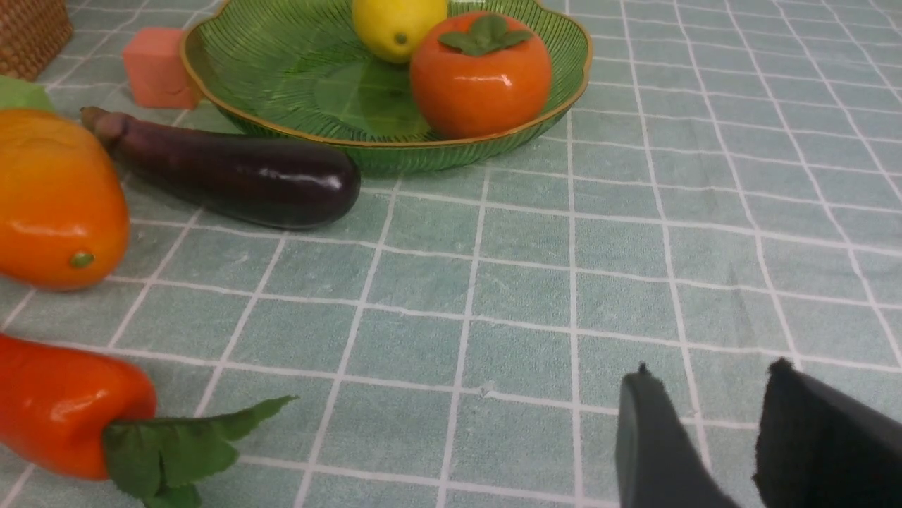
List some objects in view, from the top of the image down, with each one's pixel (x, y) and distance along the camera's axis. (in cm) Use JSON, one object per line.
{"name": "green glass bowl", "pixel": [297, 68], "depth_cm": 44.3}
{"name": "orange persimmon", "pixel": [475, 73], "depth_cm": 34.0}
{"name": "pink block", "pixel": [158, 77], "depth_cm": 38.7}
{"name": "purple eggplant", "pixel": [277, 183], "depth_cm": 29.7}
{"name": "orange persimmon", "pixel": [65, 226], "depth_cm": 25.0}
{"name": "orange persimmon", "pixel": [57, 404], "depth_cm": 20.1}

